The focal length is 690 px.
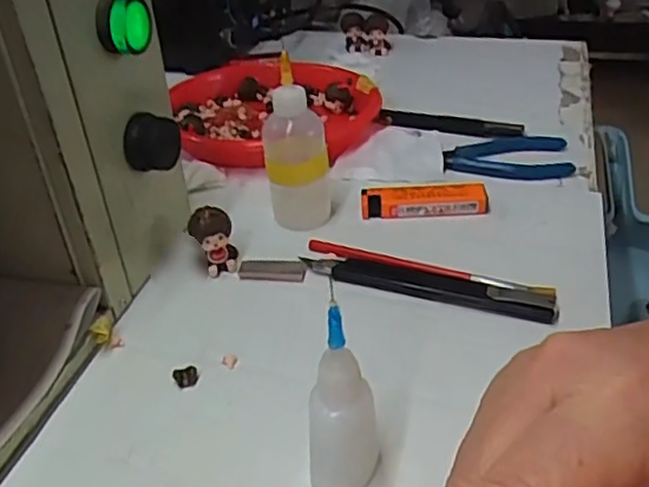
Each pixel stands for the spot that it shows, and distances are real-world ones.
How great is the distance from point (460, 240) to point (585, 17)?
6.410 ft

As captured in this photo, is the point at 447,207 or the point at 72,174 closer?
the point at 72,174

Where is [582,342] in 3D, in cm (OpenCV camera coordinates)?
(7.0, 2.7, 18.9)

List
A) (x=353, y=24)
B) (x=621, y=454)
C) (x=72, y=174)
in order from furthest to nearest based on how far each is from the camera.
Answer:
(x=353, y=24)
(x=72, y=174)
(x=621, y=454)

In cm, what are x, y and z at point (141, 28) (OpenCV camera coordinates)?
(-8.9, -10.4, 33.6)

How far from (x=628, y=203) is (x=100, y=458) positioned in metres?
0.710

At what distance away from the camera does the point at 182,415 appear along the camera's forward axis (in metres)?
0.321

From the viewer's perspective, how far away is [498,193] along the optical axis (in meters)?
0.465

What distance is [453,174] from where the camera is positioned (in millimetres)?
493

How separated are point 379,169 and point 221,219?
5.47 inches

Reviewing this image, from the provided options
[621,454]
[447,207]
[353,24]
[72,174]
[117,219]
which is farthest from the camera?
[353,24]

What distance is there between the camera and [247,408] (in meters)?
0.324

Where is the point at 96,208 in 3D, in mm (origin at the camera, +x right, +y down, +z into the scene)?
(-113, -17, 344)

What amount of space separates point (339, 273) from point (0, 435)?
188 mm

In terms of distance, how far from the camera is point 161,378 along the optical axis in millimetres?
341

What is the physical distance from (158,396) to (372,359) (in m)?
0.105

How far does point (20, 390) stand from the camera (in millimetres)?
320

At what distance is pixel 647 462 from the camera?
6.42 inches

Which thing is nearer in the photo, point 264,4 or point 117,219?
point 117,219

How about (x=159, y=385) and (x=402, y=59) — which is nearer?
(x=159, y=385)

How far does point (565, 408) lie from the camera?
6.83 inches

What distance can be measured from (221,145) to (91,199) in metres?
0.163

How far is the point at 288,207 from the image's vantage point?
1.462ft
